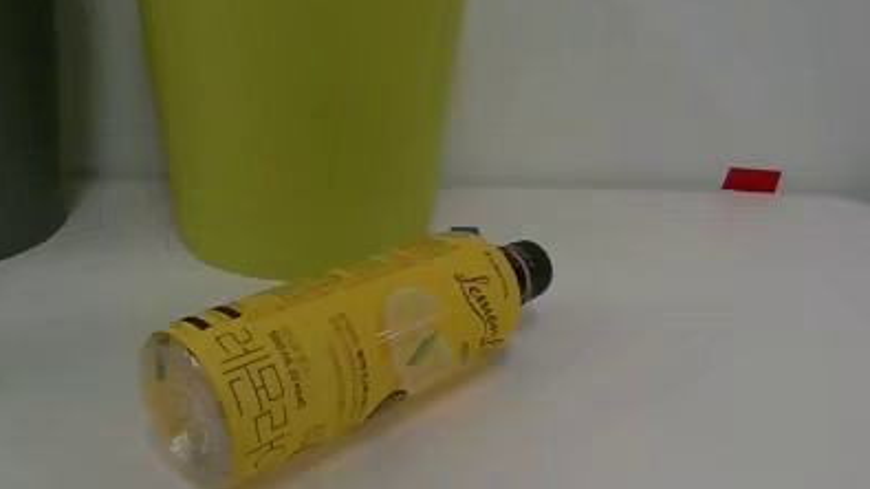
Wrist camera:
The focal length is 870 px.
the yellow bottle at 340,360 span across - 5.9 centimeters
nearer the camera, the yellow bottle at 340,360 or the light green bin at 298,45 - The yellow bottle
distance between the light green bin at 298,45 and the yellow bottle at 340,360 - 17.9 centimeters
